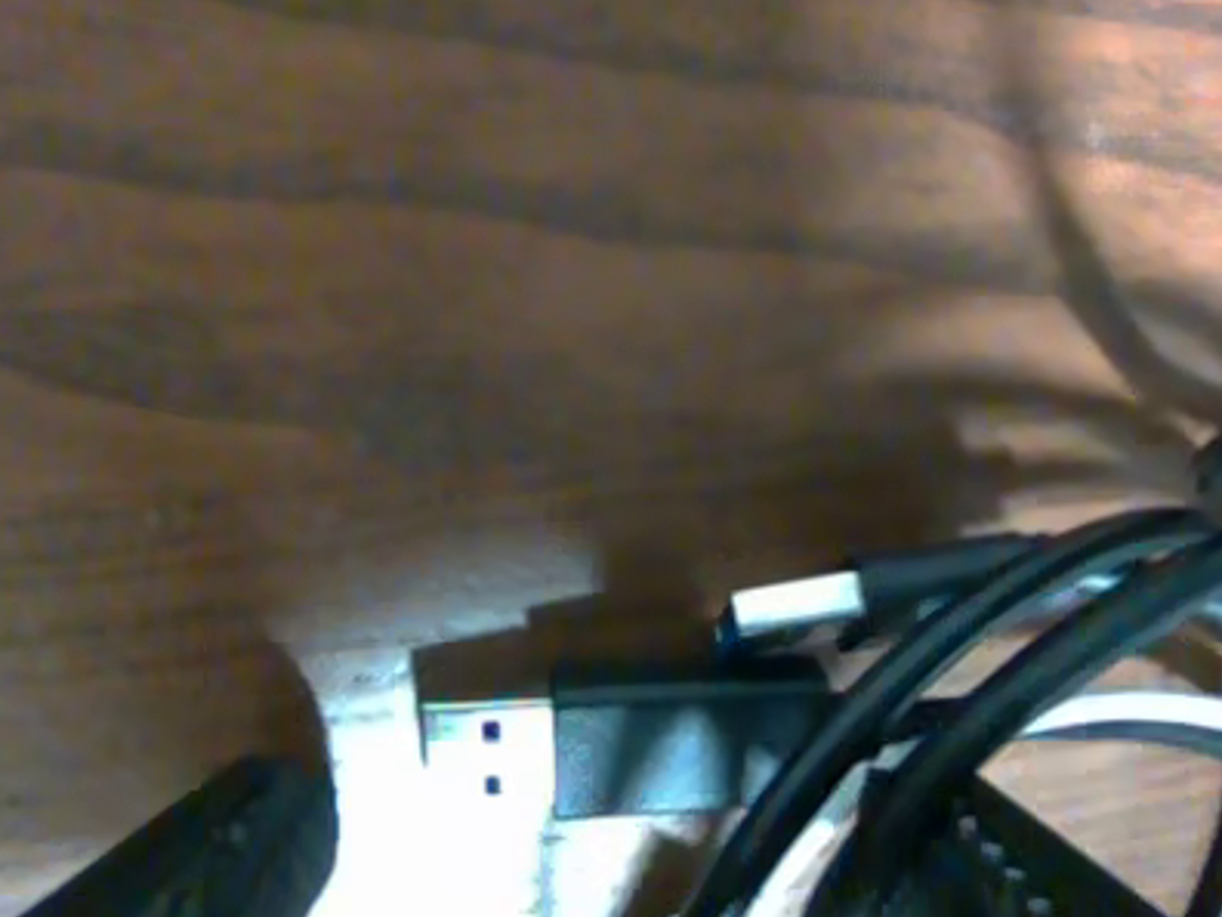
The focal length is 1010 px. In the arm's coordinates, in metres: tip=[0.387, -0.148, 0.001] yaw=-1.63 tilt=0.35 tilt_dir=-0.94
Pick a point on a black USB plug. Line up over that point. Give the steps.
Black USB plug: pixel (486, 742)
Where the gripper would land: (590, 813)
Gap right in the picture ~ -0.008 m
Gap up in the picture ~ 0.005 m
Picture right, in the arm's axes = (cos(yaw), sin(yaw)) = (cos(-1.63), sin(-1.63)) = (-0.059, -0.998)
Picture up, in the arm's axes = (-sin(yaw), cos(yaw)) = (0.998, -0.059)
Move = gap right * picture right + gap up * picture up = -0.008 * (-0.059, -0.998) + 0.005 * (0.998, -0.059) = (0.005, 0.008) m
New position = tip + move = (0.387, -0.148) + (0.005, 0.008) = (0.392, -0.140) m
Length of the move = sqrt(0.005**2 + 0.008**2) = 0.009 m
Lined up before moving (within 0.02 m)? 0.009 < 0.02, so yes
